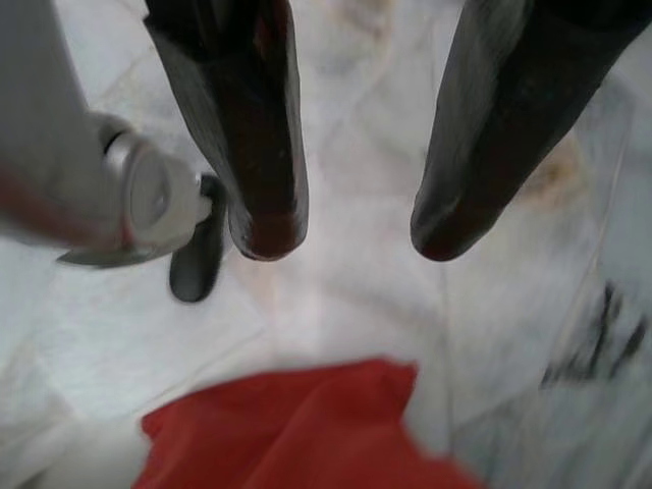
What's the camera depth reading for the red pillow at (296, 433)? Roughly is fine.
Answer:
Approximately 36 centimeters.
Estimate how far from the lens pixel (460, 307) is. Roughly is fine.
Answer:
Approximately 64 centimeters.
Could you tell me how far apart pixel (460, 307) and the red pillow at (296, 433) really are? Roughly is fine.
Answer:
Approximately 38 centimeters.
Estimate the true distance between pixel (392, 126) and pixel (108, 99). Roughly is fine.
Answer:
Approximately 44 centimeters.
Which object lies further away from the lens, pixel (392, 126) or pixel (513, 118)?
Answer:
Pixel (392, 126).
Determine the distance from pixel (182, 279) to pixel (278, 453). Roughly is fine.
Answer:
Approximately 32 centimeters.
